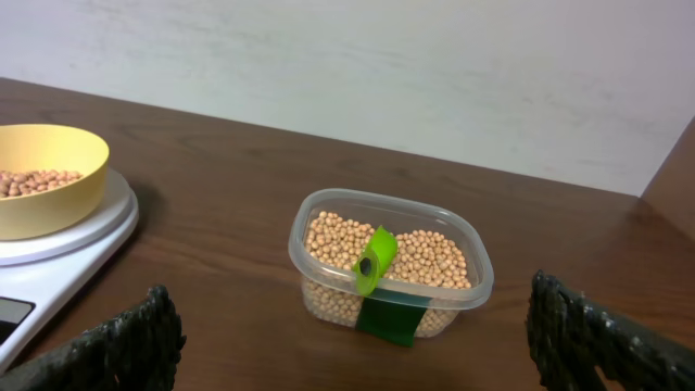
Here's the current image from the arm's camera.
1. What is the lateral distance, with direction, from the gripper tips to the scale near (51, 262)? Roughly is fine. Don't use digits.
Left: twenty-two centimetres.
2. How far away along the pointing direction is the small round pale yellow bowl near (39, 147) from the gripper fingertips? Roughly is fine. Don't use digits.
Twenty-two centimetres.
3. How far does the small round pale yellow bowl sit to either side of the jaws? Roughly is fine. Don't use digits.
Left: twenty-seven centimetres.
4. If the hand keeps moving straight where it points, how far until the fingertips are level with the scale? Roughly is fine. Don't use digits.
Fourteen centimetres.
